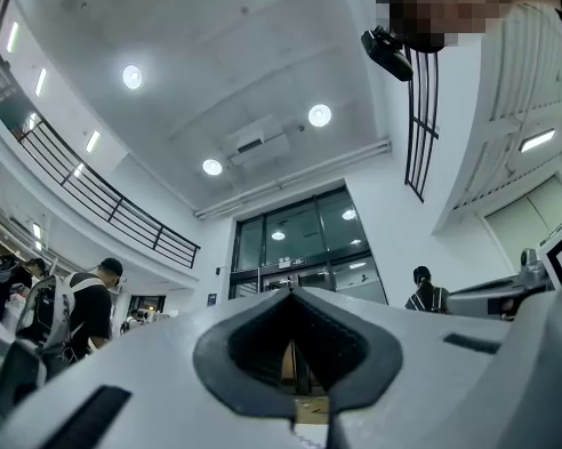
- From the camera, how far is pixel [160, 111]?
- Approximately 2.90 m.
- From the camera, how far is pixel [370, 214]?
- Approximately 3.31 m.
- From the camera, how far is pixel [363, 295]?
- Approximately 3.21 m.
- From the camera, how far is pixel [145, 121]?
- Approximately 2.96 m.
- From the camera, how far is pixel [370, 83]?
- Approximately 2.44 m.
